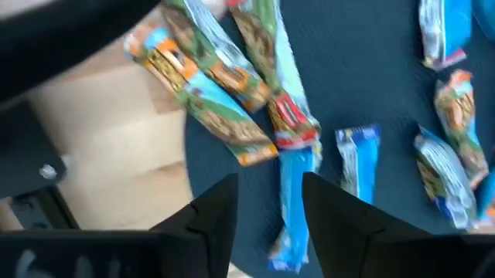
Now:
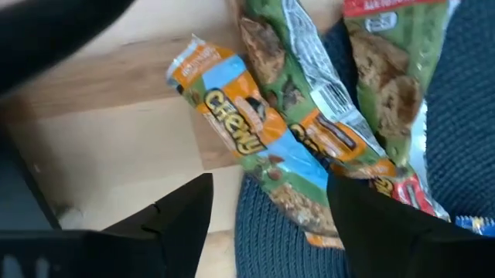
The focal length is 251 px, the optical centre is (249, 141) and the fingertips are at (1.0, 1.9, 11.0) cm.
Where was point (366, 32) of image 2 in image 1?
[242, 13]
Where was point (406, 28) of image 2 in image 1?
[256, 4]
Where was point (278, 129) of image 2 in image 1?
[193, 70]
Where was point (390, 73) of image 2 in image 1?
[257, 33]
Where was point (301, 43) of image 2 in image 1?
[201, 20]
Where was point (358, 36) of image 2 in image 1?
[237, 15]
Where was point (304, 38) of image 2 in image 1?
[202, 17]
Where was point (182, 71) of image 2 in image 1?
[135, 45]
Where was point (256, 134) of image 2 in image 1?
[181, 74]
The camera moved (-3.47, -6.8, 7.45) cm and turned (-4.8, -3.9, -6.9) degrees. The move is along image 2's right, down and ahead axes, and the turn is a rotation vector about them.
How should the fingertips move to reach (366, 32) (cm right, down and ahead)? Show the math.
Same point in image 1: (242, 13)
Lens distortion: small
Corrected for the turn = (242, 13) rotated by (4.8, 3.9, 6.9) degrees = (277, -14)
Shift in x = 277 − 366 = -89 px
Pixels from centre = 277 − 249 = 28 px
Depth = (focal length × move right − pixels from centre × move ahead) / shift = (251 × (-3.47) − 28 × 7.45) / (-89) = (-870.97 − 208.6) / (-89) = -1079.57 / (-89) = 12.1 cm
Right of the camera = (x − centre x) × depth / focal length = (366 − 249) × 12.1 / 251 = 5.6 cm
Down from the camera = (y − centre y) × depth / focal length = (32 − 141) × 12.1 / 251 = -5.3 cm
Offset = (right, down, depth) − fingertips = (5.6, -5.3, 12.1) − (1.0, 1.9, 11.0) = (4.6, -7.2, 1.1) cm
Would the fingertips close on that exact spot? no
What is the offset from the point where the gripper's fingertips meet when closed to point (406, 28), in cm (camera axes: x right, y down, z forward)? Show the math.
Same point in image 1: (256, 4)
Lens distortion: small
Corrected for the turn = (256, 4) rotated by (4.8, 3.9, 6.9) degrees = (293, -23)
Shift in x = 293 − 406 = -113 px
Pixels from centre = 293 − 249 = 44 px
Depth = (focal length × move right − pixels from centre × move ahead) / shift = (251 × (-3.47) − 44 × 7.45) / (-113) = (-870.97 − 327.8) / (-113) = -1198.77 / (-113) = 10.6 cm
Right of the camera = (x − centre x) × depth / focal length = (406 − 249) × 10.6 / 251 = 6.6 cm
Down from the camera = (y − centre y) × depth / focal length = (28 − 141) × 10.6 / 251 = -4.8 cm
Offset = (right, down, depth) − fingertips = (6.6, -4.8, 10.6) − (1.0, 1.9, 11.0) = (5.6, -6.7, -0.4) cm
Would the fingertips close on that exact spot? no
